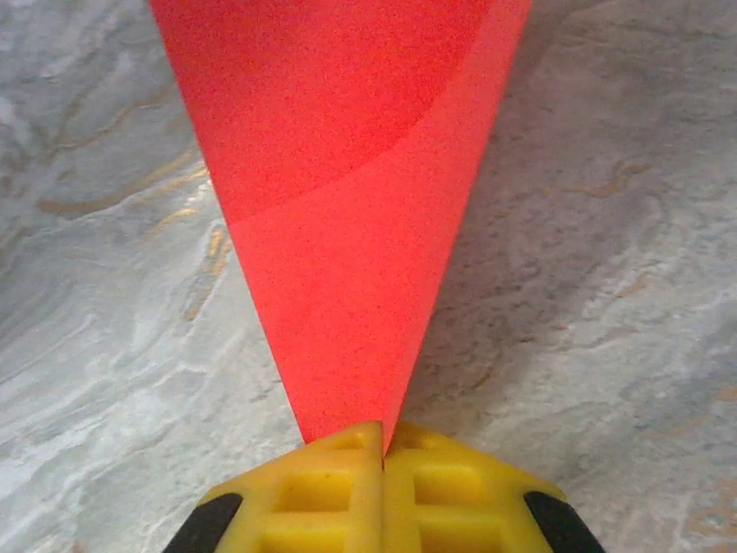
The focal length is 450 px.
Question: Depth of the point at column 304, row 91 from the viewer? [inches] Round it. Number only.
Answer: 4

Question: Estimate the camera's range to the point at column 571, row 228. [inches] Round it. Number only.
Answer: 4

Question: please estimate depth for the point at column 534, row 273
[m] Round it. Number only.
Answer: 0.09

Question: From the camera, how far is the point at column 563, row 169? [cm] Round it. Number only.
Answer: 9

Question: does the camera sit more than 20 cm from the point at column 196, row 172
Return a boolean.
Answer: False

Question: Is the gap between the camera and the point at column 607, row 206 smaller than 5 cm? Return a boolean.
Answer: False

